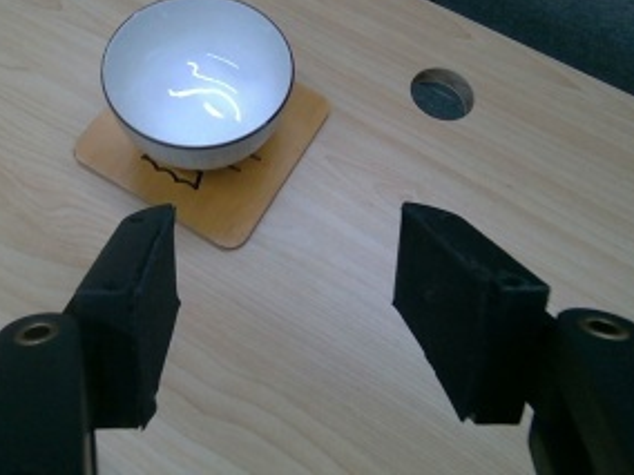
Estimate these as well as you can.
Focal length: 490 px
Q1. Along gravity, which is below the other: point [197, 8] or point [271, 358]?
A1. Point [271, 358]

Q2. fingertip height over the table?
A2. About 19.9 centimetres

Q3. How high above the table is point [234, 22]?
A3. About 6.9 centimetres

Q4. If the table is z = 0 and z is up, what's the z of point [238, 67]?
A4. About 6.6 centimetres

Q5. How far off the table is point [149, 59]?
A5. About 6.8 centimetres

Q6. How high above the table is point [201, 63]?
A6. About 6.6 centimetres

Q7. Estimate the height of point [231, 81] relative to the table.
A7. About 6.5 centimetres

